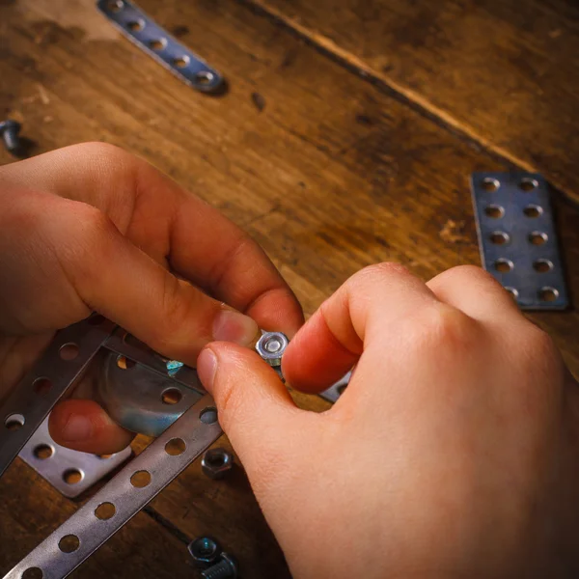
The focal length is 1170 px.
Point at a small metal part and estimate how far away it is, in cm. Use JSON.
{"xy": [125, 493], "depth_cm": 31.3}
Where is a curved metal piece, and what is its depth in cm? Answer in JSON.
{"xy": [143, 396], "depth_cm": 33.5}
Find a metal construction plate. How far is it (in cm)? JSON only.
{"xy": [519, 237], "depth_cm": 38.5}
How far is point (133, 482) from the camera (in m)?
0.32
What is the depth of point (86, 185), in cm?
32.7
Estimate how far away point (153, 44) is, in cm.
42.3
